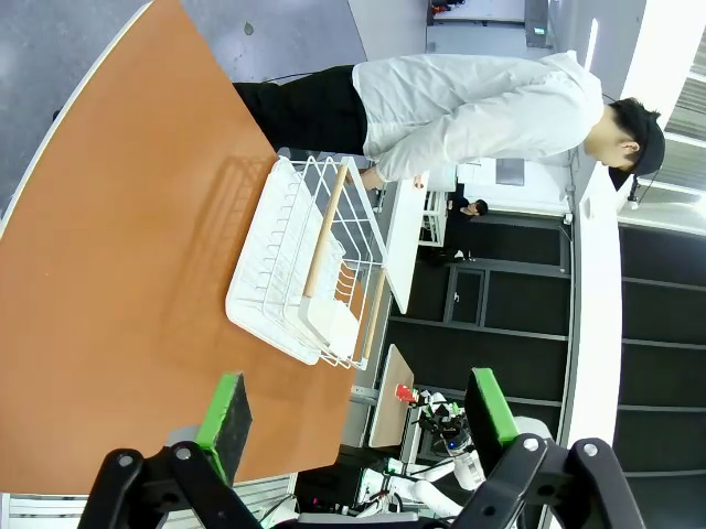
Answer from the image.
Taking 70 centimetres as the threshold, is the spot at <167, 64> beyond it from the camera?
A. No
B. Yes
A.
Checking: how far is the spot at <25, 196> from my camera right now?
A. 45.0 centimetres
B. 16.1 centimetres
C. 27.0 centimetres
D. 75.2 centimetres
C.
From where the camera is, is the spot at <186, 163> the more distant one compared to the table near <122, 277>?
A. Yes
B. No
A.
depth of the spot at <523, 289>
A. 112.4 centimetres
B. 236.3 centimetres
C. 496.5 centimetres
C.
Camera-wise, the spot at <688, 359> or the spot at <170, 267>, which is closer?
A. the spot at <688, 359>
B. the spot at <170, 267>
B.
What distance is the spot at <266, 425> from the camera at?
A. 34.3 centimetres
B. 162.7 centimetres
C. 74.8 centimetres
C.
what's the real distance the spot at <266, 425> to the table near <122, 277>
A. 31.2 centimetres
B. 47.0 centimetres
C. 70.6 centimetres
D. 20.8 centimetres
B.
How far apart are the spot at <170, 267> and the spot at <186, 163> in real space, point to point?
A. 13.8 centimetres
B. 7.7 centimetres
A.
